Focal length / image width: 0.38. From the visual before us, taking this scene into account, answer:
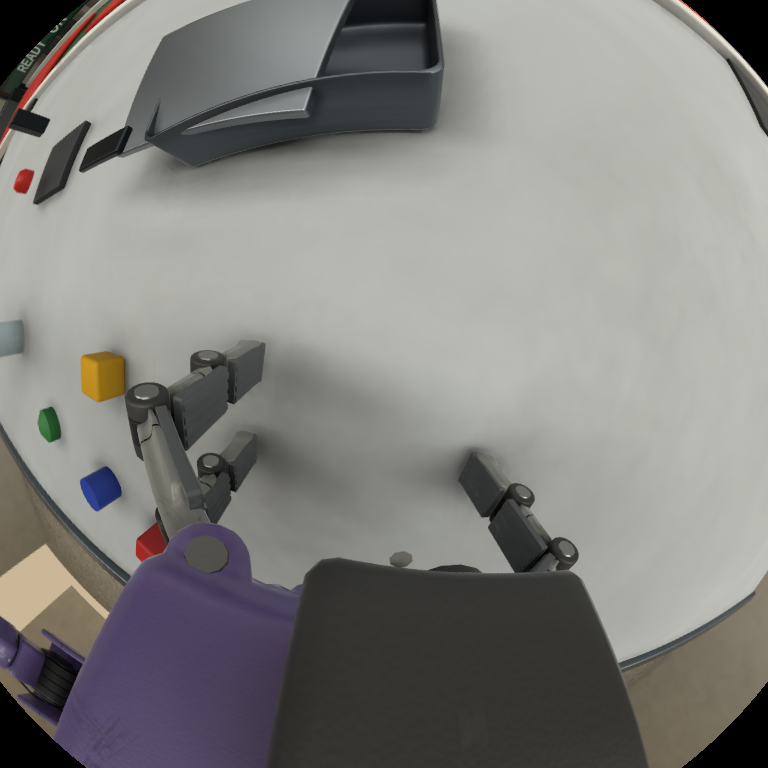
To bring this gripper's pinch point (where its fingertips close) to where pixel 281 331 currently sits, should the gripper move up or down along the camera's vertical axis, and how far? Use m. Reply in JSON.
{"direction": "up", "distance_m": 0.057}

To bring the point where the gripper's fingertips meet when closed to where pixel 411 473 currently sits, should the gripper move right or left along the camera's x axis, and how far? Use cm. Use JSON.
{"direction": "right", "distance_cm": 2.0}

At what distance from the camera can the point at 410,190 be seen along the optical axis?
0.129 meters

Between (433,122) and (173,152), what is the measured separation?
0.157m

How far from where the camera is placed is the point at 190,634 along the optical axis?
0.022m

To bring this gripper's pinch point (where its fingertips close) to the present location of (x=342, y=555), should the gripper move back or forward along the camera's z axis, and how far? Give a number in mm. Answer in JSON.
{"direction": "forward", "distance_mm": 24}

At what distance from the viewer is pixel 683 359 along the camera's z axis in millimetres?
126

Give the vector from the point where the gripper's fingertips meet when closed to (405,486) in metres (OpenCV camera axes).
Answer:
(0.017, 0.030, 0.009)

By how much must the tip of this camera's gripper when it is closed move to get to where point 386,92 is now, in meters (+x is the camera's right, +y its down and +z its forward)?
(0.006, -0.163, -0.064)

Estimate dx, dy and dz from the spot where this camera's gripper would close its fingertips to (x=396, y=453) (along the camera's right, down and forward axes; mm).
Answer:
(12, 9, 5)

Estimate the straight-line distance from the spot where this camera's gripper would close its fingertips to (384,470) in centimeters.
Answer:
2.2

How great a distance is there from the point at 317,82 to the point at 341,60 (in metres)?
0.089

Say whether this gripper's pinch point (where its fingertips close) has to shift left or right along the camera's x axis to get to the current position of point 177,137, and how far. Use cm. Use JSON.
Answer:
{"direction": "left", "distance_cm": 11.3}

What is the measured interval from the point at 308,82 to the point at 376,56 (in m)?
0.092

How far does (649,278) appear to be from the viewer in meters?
0.121

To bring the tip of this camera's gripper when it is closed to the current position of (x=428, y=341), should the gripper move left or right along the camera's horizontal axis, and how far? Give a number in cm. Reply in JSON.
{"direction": "right", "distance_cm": 2.7}

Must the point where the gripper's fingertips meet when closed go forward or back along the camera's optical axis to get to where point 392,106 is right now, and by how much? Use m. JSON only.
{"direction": "back", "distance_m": 0.053}

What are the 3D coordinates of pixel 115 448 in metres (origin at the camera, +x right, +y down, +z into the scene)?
(-0.250, 0.060, 0.187)

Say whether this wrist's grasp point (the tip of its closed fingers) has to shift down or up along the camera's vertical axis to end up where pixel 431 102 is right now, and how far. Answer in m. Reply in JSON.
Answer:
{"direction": "up", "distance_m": 0.165}

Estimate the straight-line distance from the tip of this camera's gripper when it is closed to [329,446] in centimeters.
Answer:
2.8
